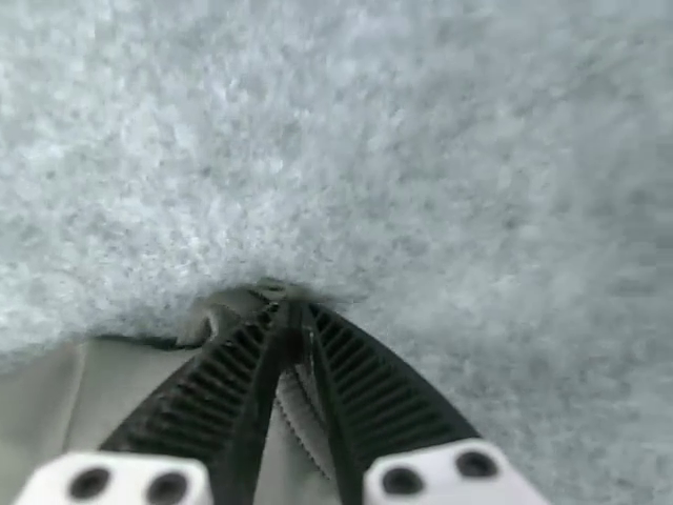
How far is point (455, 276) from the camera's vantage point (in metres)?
0.13

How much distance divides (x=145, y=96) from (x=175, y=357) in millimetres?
69

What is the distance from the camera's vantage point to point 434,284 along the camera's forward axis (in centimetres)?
12.7

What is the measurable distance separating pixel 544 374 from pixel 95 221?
12.9cm

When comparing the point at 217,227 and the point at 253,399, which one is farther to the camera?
the point at 217,227

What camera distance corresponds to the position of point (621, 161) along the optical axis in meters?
0.11

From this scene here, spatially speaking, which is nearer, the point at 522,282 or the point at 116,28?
the point at 116,28

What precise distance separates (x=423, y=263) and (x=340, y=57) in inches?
2.16

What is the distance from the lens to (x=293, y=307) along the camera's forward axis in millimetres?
128

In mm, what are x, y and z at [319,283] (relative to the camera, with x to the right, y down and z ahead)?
(-3, 10, 128)

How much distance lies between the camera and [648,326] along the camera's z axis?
0.429 ft

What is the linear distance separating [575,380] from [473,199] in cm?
6.4

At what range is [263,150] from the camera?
0.377 ft

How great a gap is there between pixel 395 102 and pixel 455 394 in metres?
0.09

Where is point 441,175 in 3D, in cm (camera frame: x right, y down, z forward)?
(2.7, -1.7, 11.6)

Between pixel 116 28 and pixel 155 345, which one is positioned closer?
pixel 116 28

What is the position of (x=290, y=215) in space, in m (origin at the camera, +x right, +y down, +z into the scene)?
(-0.010, -0.008, 0.121)

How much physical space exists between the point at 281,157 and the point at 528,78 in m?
0.06

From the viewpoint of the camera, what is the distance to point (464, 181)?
117 millimetres

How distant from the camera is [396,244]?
0.12m

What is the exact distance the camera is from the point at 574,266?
12.4 centimetres
